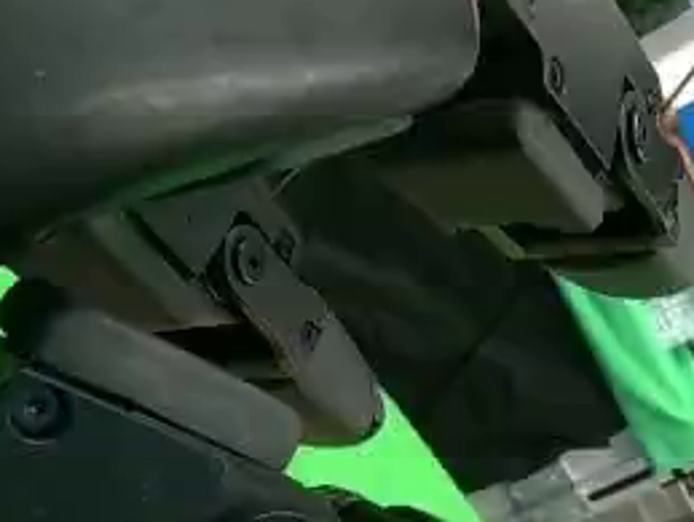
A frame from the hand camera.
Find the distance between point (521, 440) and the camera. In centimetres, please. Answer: roughly 97.5 cm
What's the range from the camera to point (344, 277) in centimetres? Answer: roughly 94.0 cm
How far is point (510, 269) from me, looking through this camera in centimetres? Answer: roughly 90.9 cm
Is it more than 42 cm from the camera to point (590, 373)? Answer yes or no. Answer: yes
